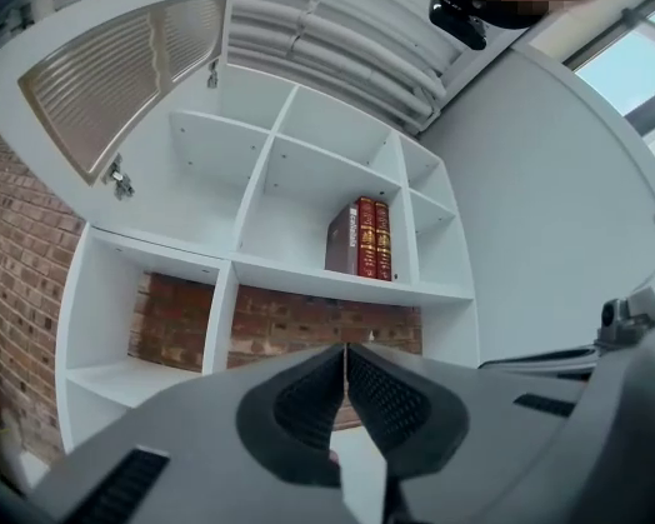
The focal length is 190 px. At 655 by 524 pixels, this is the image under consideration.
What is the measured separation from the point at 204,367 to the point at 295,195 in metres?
0.529

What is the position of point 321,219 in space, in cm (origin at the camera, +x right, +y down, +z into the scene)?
(-2.1, -14.9, 65.2)

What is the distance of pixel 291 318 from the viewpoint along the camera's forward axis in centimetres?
59.7

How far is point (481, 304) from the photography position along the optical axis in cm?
75.5

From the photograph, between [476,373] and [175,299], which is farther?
[175,299]

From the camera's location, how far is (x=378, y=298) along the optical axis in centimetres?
54.4

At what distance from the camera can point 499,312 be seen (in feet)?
2.185

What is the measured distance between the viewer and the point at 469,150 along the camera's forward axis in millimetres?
888

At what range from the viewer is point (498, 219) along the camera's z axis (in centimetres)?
72.2

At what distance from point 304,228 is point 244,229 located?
28.9 cm

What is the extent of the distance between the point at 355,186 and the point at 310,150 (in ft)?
0.584

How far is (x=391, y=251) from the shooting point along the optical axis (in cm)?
51.9

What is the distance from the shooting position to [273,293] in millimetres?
594

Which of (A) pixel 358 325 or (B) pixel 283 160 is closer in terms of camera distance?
(B) pixel 283 160

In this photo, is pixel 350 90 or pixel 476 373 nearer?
pixel 476 373

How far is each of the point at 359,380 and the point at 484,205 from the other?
1.142 m

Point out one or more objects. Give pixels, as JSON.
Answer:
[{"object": "cabinet door", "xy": [130, 79]}, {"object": "hinge", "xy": [120, 178]}]

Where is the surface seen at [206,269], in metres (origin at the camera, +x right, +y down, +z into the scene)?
(-0.205, 0.015, 0.296)
